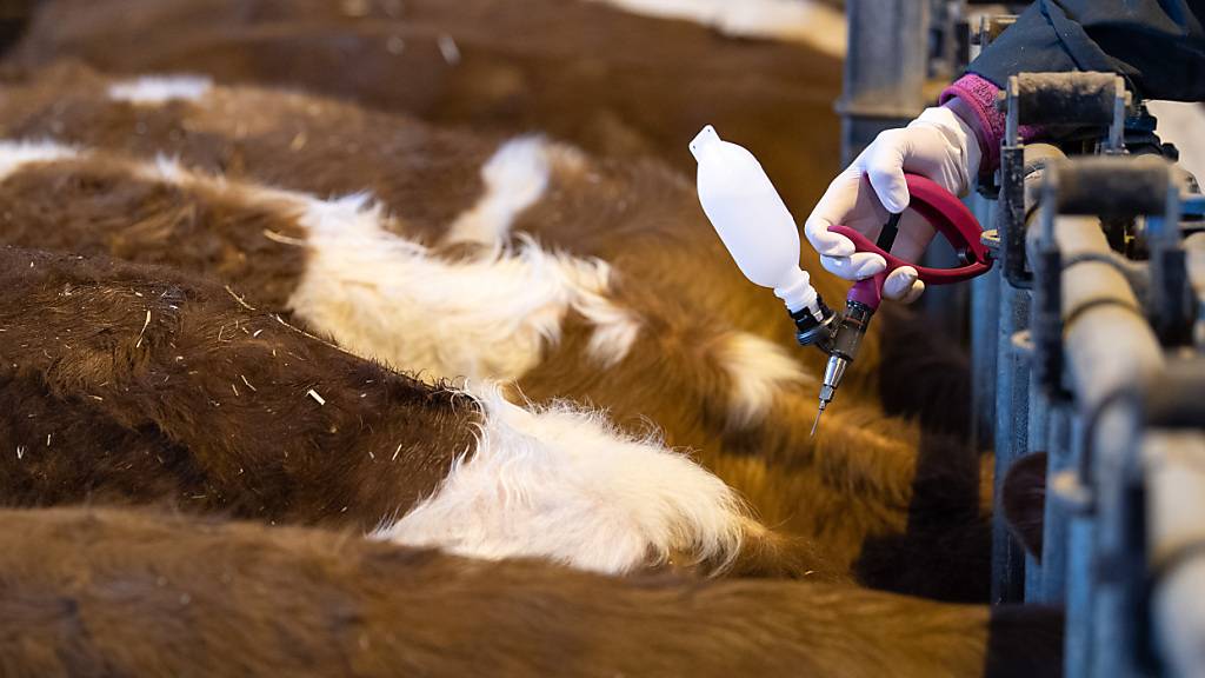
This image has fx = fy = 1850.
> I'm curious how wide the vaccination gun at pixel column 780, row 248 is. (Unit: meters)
0.19 m
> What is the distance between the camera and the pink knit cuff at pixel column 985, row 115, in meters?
1.29 m
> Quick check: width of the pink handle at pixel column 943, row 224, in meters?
0.08 m
